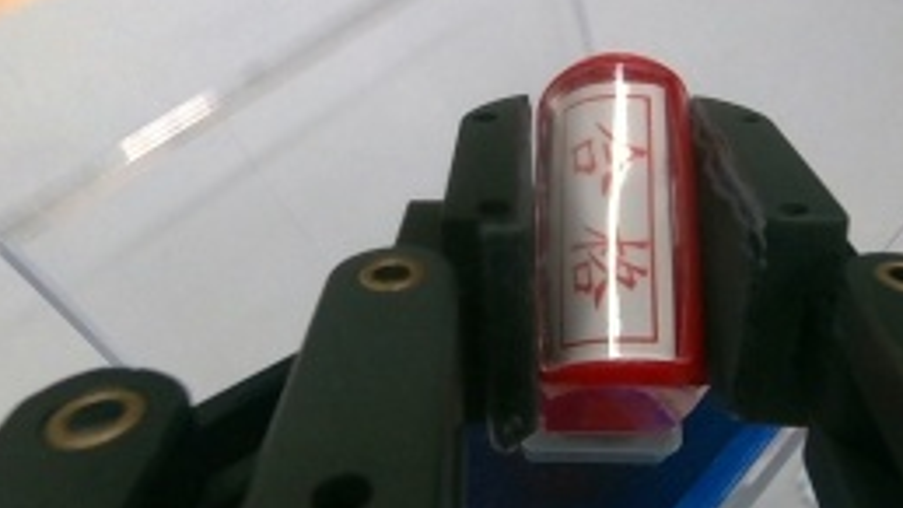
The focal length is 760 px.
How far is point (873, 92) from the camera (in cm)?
27.9
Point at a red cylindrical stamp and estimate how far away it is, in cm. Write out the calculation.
Pixel: (614, 180)
Edges: (607, 57), (625, 432)
Span in the image = √((625 − 607)² + (432 − 57)²) = 375 px
Physical span ≈ 5.2 cm
Depth = focal length × physical span / span in the image = 760 × 5.2 / 375 = 10.5 cm
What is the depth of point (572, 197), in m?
0.103
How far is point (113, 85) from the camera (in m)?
0.271
